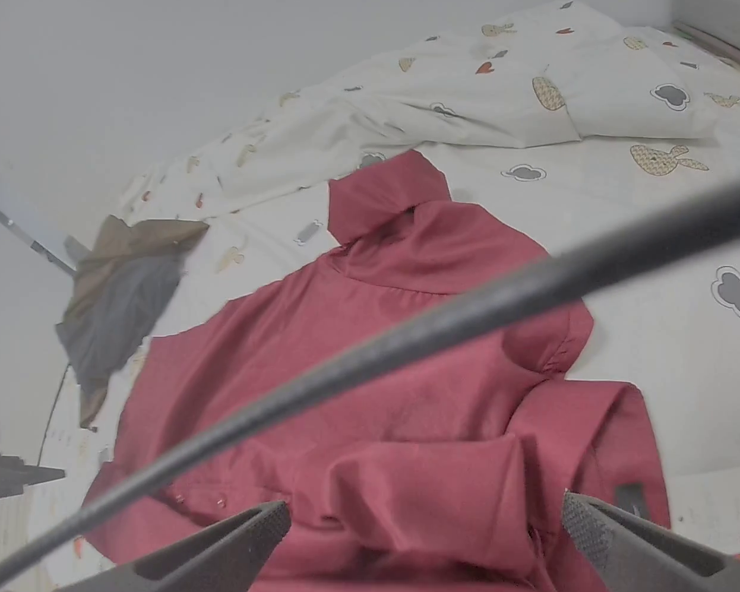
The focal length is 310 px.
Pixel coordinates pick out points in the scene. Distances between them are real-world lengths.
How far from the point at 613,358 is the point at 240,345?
34.3 cm

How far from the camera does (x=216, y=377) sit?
0.315m

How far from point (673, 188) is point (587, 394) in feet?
0.833

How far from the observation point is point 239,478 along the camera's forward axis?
228 millimetres

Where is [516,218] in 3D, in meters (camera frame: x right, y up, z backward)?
(0.135, 0.078, -0.270)

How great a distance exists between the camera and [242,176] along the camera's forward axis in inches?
24.94

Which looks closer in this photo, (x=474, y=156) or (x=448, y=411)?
(x=448, y=411)

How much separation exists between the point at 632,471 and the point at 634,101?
369 millimetres

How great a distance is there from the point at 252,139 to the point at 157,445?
63.1cm

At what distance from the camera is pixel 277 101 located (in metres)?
0.901

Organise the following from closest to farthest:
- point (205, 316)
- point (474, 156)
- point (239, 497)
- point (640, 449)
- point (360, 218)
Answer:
point (640, 449), point (239, 497), point (360, 218), point (474, 156), point (205, 316)

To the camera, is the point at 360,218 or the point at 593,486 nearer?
the point at 593,486

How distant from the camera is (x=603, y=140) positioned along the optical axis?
0.943 feet

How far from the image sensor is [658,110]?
0.726 feet

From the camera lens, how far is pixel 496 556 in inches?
3.90

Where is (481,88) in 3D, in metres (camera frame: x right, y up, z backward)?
(0.130, 0.275, -0.350)

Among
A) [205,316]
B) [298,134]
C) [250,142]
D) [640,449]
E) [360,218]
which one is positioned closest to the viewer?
[640,449]

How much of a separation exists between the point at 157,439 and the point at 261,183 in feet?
1.585

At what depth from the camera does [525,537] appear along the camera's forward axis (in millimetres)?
98

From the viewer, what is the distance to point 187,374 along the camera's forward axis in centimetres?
31.2

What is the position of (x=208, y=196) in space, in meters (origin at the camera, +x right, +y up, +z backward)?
(-0.432, 0.271, -0.793)

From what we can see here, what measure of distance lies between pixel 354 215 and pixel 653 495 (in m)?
0.304

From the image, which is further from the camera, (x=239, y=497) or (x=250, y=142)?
(x=250, y=142)
